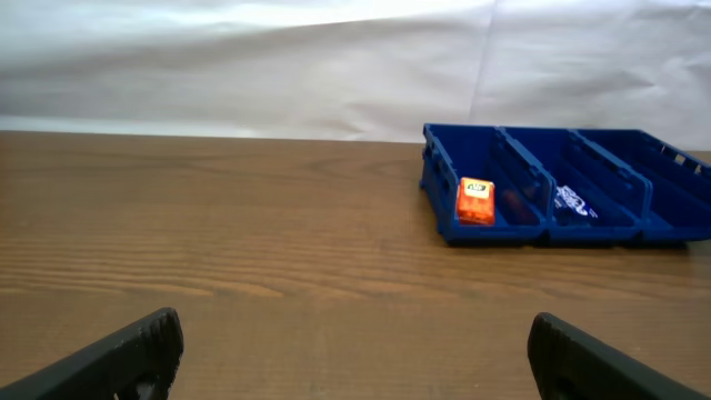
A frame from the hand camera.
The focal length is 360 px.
At a 6.5 cm opening, is the orange candy too wide for the gripper fingers? No.
To get to the blue tray near (642, 182), must the orange candy move right or left in the picture? Right.
